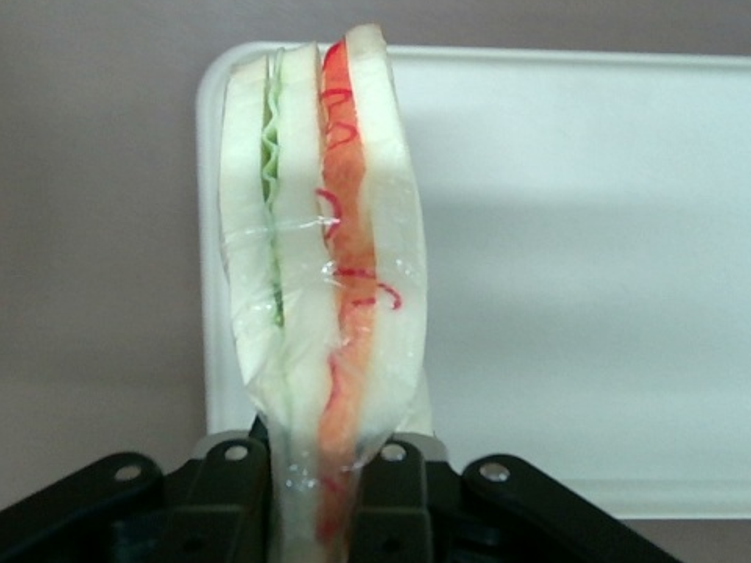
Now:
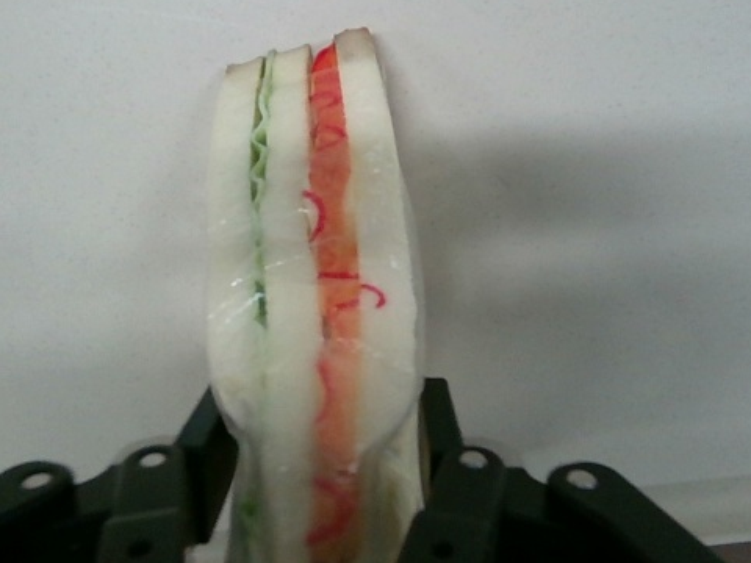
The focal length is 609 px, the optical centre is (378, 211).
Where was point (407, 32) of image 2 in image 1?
[589, 197]
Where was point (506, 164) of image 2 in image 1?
[628, 277]
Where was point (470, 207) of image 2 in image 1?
[604, 298]
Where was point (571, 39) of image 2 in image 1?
[677, 214]
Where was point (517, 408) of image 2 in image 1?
[608, 422]
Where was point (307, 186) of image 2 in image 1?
moved
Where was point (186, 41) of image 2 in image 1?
[465, 183]
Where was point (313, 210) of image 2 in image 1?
moved
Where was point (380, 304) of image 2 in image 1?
moved
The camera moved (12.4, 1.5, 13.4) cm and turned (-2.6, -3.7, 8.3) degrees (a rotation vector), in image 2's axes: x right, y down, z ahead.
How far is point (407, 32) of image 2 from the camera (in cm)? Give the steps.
Match in image 1: (589, 197)
Lens distortion: small
With the camera's turn undone = (589, 197) rotated by (2.6, 3.7, -8.3) degrees = (628, 135)
Disparity in x = 628 - 407 = 221 px
Pixels from centre = 628 - 378 = 250 px
Depth = (focal length × move right - pixels from centre × move ahead) / disparity = (609 × 12.4 - 250 × 13.4) / 221 = (7551.6 - 3350) / 221 = 4201.6 / 221 = 19.0 cm
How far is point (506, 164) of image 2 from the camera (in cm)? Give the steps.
Match in image 1: (628, 277)
Lens distortion: small
With the camera's turn undone = (628, 277) rotated by (2.6, 3.7, -8.3) degrees = (680, 210)
Disparity in x = 680 - 506 = 174 px
Pixels from centre = 680 - 378 = 302 px
Depth = (focal length × move right - pixels from centre × move ahead) / disparity = (609 × 12.4 - 302 × 13.4) / 174 = (7551.6 - 4046.8) / 174 = 3504.8 / 174 = 20.1 cm
